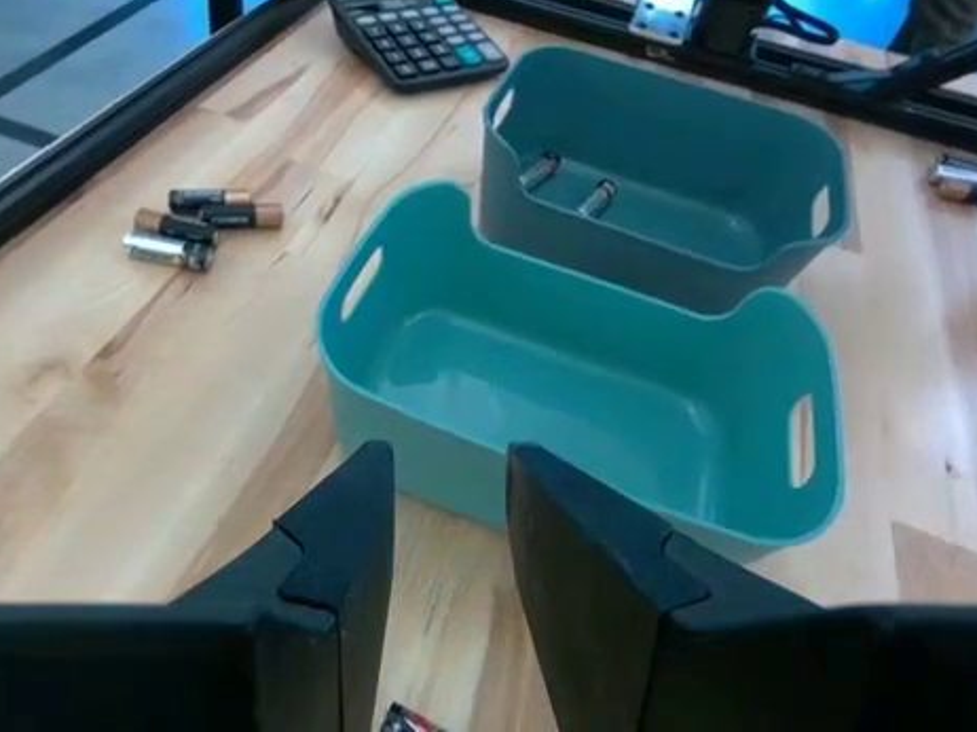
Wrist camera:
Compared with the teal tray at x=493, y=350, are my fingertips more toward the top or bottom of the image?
Bottom.

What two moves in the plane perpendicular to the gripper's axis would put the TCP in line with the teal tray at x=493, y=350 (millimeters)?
43 mm right, 67 mm down.

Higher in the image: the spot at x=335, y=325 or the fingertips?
The spot at x=335, y=325.

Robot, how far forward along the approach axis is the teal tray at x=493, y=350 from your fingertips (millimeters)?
253 mm.

